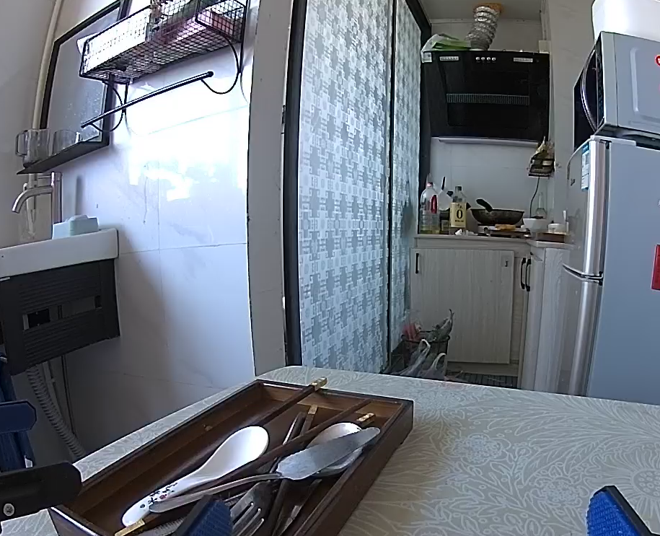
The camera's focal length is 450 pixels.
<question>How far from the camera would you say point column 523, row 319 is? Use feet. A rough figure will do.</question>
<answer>7 feet</answer>
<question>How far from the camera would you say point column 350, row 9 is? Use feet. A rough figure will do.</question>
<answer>4 feet</answer>
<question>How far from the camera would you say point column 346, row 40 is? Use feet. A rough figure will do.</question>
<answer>4 feet</answer>
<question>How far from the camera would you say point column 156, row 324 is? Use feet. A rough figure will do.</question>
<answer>3 feet</answer>
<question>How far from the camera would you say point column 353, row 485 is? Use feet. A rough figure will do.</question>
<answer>1 foot</answer>
